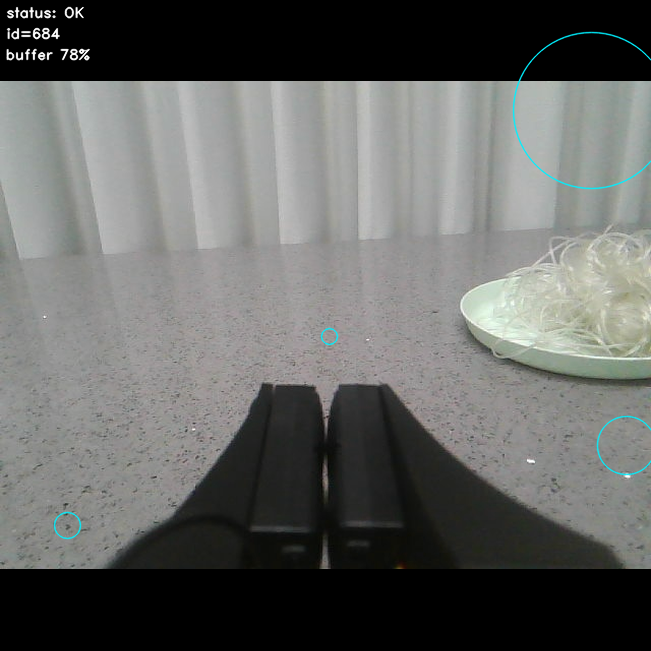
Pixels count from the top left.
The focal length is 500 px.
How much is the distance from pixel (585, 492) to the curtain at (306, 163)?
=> approx. 62.4 centimetres
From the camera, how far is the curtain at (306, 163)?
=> approx. 76.1 centimetres
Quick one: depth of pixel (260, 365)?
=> approx. 38.6 centimetres
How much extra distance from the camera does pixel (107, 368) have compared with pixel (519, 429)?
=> approx. 11.4 centimetres
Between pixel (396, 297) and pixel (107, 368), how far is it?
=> approx. 28.0 centimetres
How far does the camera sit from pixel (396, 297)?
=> approx. 51.7 centimetres
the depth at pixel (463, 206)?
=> approx. 78.1 centimetres
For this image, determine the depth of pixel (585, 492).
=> approx. 23.5 centimetres
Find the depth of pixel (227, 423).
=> approx. 31.1 centimetres
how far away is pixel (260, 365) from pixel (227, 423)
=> approx. 8.0 centimetres
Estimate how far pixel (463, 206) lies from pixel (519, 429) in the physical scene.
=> approx. 55.3 centimetres
